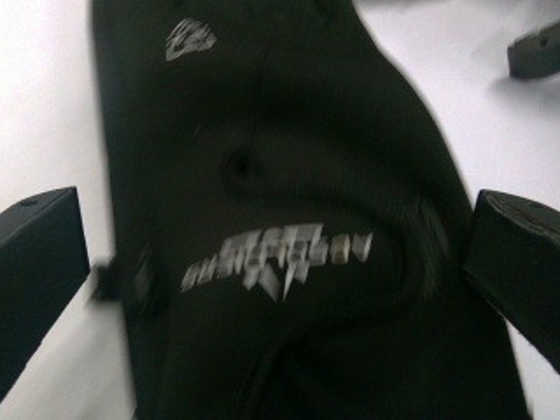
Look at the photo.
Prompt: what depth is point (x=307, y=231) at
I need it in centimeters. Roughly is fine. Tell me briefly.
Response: From where the picture was taken, point (x=307, y=231) is about 10 centimeters away.

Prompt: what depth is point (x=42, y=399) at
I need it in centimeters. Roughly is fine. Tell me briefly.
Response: From where the picture was taken, point (x=42, y=399) is about 10 centimeters away.

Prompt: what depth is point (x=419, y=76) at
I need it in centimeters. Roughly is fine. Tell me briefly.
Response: From where the picture was taken, point (x=419, y=76) is about 18 centimeters away.

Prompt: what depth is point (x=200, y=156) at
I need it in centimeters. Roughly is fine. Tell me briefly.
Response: From where the picture was taken, point (x=200, y=156) is about 12 centimeters away.

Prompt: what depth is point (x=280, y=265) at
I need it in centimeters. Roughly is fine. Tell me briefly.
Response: From where the picture was taken, point (x=280, y=265) is about 9 centimeters away.

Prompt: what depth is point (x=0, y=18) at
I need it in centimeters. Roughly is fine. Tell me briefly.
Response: From where the picture was taken, point (x=0, y=18) is about 15 centimeters away.

